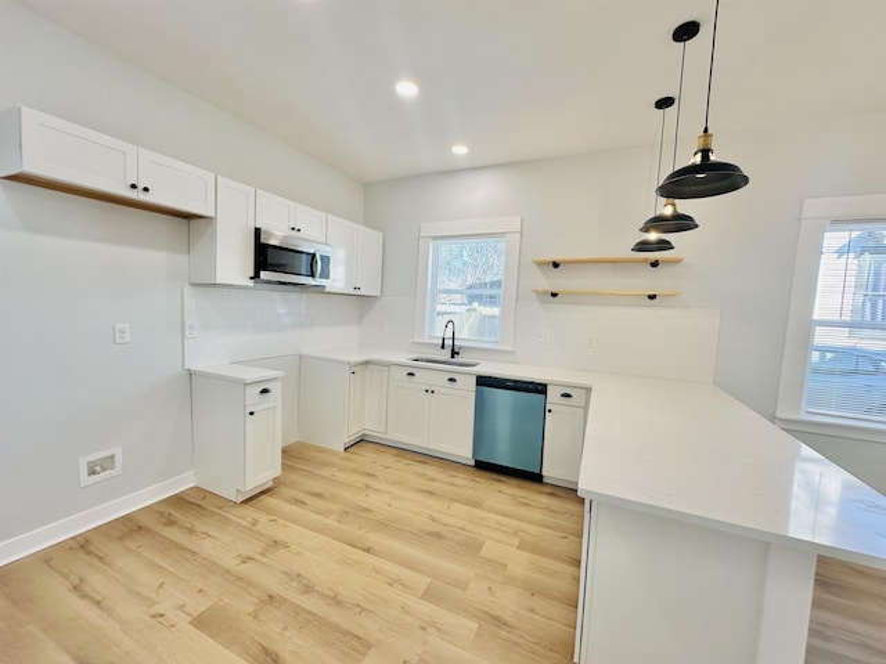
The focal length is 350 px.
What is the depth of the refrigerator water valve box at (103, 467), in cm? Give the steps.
Opposite edges: (79, 473), (122, 459)
True size ≈ 28.0 cm
Size in pixels = √((122 − 79)² + (473 − 459)²) = 45 px
Depth = focal length × true size / size in pixels = 350 × 28.0 / 45 = 217.8 cm
